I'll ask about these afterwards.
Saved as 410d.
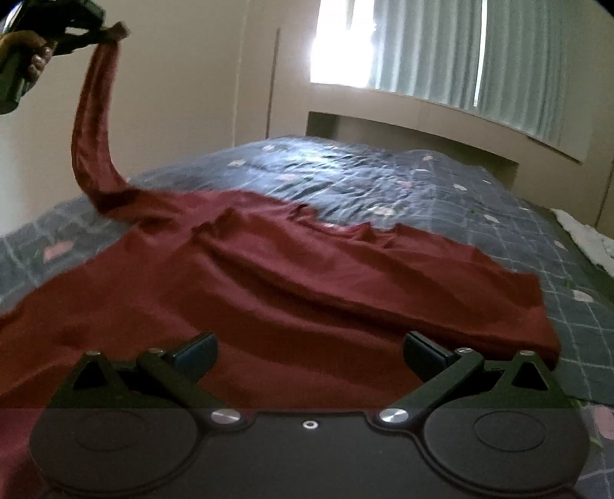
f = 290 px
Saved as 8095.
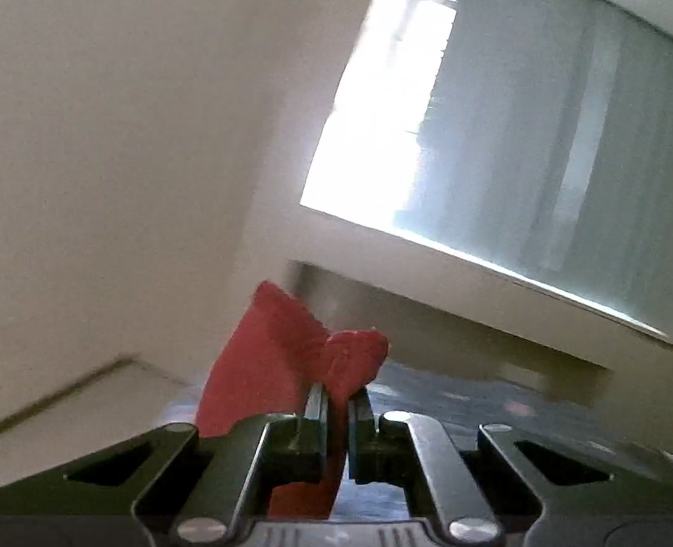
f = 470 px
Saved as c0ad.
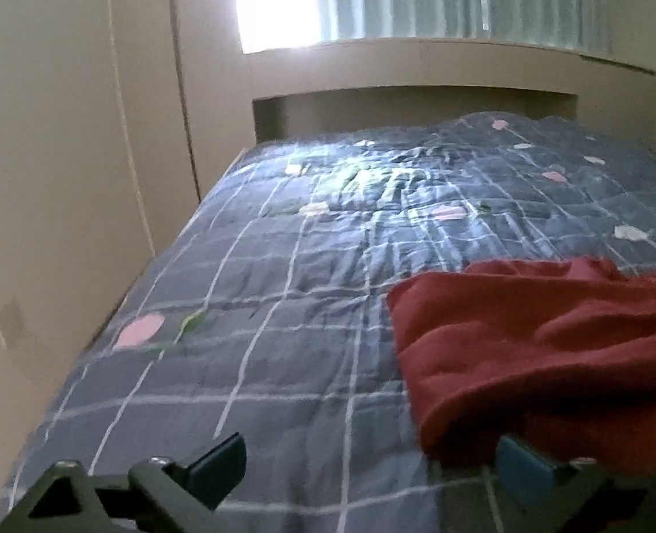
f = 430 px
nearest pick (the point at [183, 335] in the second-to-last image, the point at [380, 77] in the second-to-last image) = the point at [183, 335] in the second-to-last image
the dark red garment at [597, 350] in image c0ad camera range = 7.6in
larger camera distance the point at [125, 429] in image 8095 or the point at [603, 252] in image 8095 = the point at [603, 252] in image 8095
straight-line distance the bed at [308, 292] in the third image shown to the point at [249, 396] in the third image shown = 4.9in
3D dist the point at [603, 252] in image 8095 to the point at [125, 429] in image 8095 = 85.9in
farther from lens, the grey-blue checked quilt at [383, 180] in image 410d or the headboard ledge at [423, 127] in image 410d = the headboard ledge
